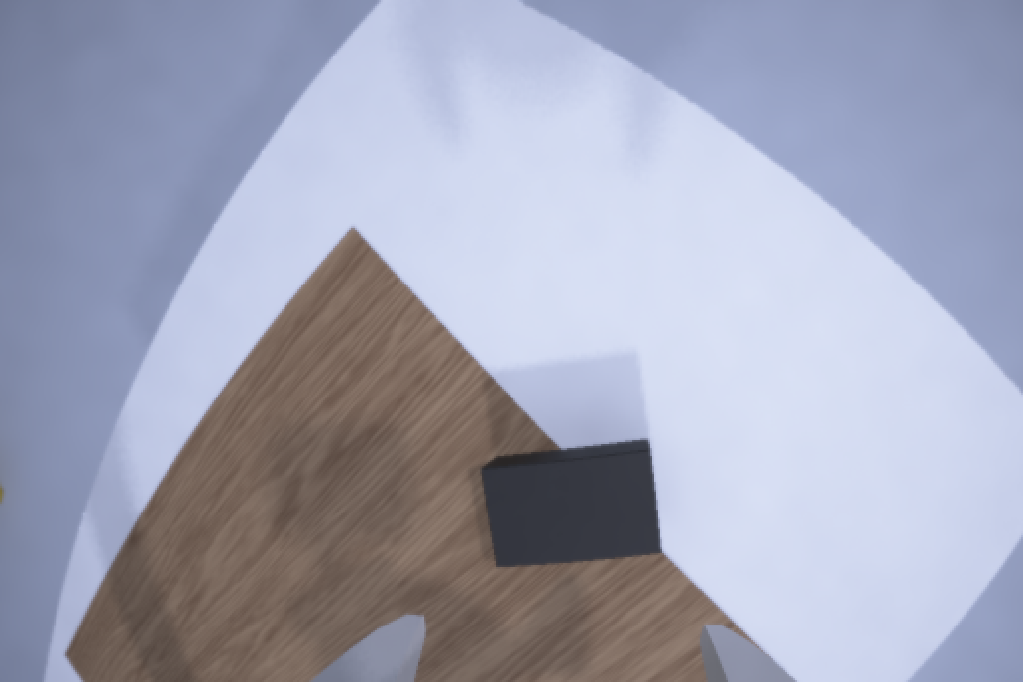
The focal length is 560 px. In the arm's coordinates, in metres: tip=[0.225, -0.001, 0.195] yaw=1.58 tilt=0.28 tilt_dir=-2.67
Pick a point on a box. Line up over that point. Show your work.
Box: pixel (571, 504)
Spot straight below the gripper: (591, 527)
Error right in the picture ≈ -0.009 m
Error up in the picture ≈ 0.010 m
Picture right, in the arm's axes = (cos(yaw), sin(yaw)) = (cos(1.58), sin(1.58)) = (-0.009, 1.000)
Picture up, in the arm's axes = (-sin(yaw), cos(yaw)) = (-1.000, -0.009)
Move = error right × picture right + error up × picture up = -0.009 × (-0.009, 1.000) + 0.010 × (-1.000, -0.009) = (-0.010, -0.009) m
Goal = tip + move = (0.225, -0.001) + (-0.010, -0.009) = (0.215, -0.010) m
Length of the move = √((-0.010)² + (-0.009)²) = 0.013 m
Already lined up (within 0.02 m)? 0.013 < 0.02, so yes
